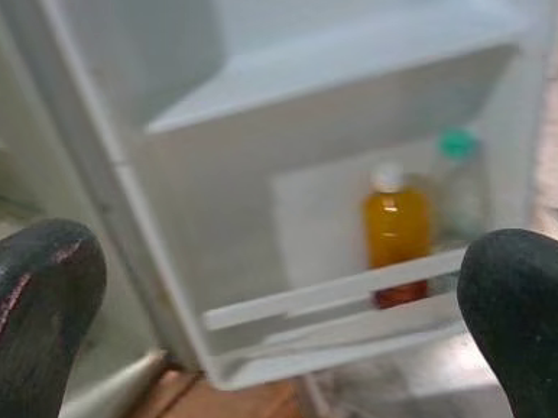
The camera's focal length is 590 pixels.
Input: In terms of depth, which comes first from the camera: pixel x=490, y=94 or pixel x=16, y=9?
Output: pixel x=16, y=9
Input: Determine whether pixel x=391, y=391 is positioned at a distance of less than 50 centimetres from the camera.
Output: no
Input: Estimate the camera's range to pixel x=334, y=329. Answer in cm. Round it. Spell it out.
Output: sixty-six centimetres
Input: How much distance separates the camera from pixel x=275, y=356 (cm)? Round it. Spell it out.
Output: sixty-six centimetres
Input: Along the viewing direction, how far away is pixel x=502, y=158 (cm)? Round it. Spell it out.
Output: fifty-six centimetres
Input: Could you work out the distance between pixel x=334, y=329 and pixel x=391, y=391 (cm)? Round it. Spell it out.
Output: thirty-five centimetres
